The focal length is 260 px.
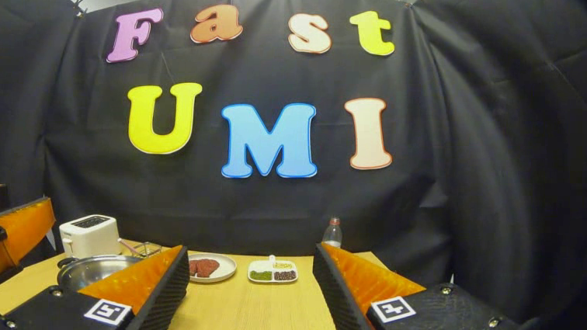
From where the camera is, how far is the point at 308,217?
93.0 cm

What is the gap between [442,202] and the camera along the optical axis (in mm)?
856

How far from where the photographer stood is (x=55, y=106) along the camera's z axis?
0.766 m

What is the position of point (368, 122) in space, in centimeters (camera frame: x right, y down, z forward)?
(29.7, -18.2, 93.5)

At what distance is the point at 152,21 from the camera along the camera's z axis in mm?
854

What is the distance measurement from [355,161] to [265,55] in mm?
595

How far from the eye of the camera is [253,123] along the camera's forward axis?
910 mm

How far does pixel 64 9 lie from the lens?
0.664 metres

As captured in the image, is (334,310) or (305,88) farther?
(305,88)

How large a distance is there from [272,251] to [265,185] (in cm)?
29.9

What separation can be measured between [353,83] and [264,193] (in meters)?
0.607

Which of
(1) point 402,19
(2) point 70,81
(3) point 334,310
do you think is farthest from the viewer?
(1) point 402,19

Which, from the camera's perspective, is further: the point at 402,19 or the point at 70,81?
the point at 402,19

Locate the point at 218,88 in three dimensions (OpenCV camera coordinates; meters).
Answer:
(-0.286, -0.340, 0.898)

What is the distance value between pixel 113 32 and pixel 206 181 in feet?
3.191

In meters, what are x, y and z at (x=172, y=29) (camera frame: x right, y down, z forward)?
(-0.523, -0.699, 0.875)

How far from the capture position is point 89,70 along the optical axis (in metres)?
0.805

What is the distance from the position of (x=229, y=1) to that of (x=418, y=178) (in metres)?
1.228

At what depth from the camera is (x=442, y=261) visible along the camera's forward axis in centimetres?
82.5

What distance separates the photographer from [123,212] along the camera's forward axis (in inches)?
33.93

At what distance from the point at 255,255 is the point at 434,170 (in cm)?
79.9

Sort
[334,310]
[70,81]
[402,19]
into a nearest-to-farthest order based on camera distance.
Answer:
1. [334,310]
2. [70,81]
3. [402,19]

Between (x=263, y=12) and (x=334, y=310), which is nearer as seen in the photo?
(x=334, y=310)
